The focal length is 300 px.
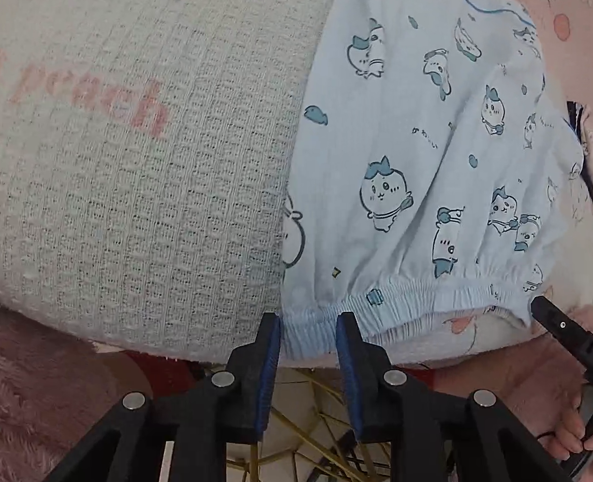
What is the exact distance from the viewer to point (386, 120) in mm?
135

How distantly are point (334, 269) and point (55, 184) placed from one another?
0.13 meters

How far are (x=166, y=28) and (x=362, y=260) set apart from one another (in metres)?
0.14

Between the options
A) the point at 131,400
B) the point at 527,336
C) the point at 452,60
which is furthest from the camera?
the point at 527,336

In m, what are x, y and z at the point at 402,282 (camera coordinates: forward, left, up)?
(0.145, -0.054, -0.021)

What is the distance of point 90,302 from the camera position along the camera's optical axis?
0.10 metres

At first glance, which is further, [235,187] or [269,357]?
[235,187]

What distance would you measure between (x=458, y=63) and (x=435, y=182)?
9.2 cm

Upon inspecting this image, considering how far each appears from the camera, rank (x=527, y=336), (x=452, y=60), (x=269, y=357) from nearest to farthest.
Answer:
(x=269, y=357), (x=452, y=60), (x=527, y=336)

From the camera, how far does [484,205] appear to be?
16.2 cm

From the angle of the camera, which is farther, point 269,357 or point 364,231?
point 364,231

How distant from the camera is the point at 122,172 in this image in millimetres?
100

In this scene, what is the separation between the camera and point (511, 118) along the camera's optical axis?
6.70 inches

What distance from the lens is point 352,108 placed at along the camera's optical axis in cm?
12.8

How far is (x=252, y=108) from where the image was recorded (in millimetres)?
120

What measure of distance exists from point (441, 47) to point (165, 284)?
205 millimetres

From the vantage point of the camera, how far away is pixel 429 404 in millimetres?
61

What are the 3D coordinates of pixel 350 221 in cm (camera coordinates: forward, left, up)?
(13.2, -2.4, 0.9)

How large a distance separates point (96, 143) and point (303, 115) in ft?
0.29

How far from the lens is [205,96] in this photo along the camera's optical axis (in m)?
0.11

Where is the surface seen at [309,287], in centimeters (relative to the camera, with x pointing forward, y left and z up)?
(12.6, -0.6, -2.0)

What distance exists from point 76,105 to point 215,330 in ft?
0.37
